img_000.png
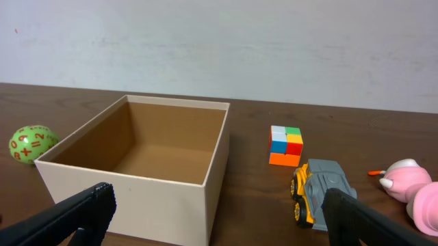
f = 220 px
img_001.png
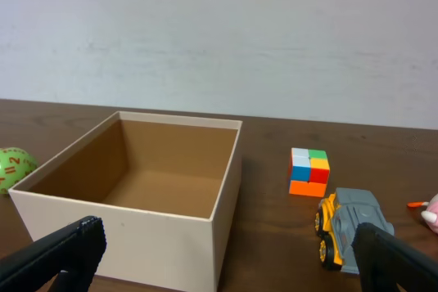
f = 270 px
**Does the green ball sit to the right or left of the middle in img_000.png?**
left

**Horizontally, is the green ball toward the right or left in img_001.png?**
left

